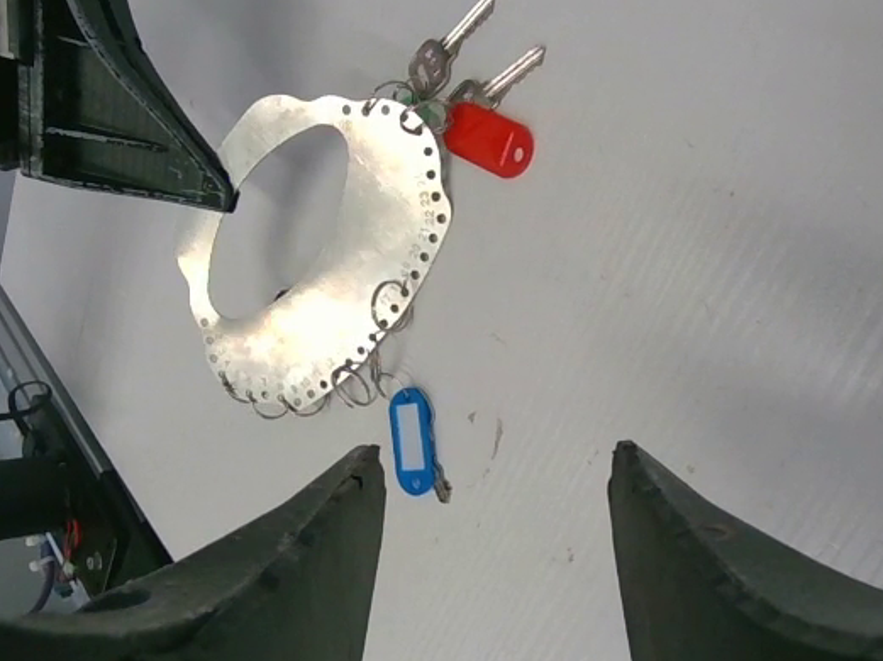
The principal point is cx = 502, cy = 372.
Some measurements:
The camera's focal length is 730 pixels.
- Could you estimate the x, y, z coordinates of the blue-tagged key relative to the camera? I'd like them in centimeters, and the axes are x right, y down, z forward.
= -4.0, 3.5, 33.4
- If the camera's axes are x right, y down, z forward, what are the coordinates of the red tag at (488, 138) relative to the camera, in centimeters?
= -0.6, -9.7, 30.1
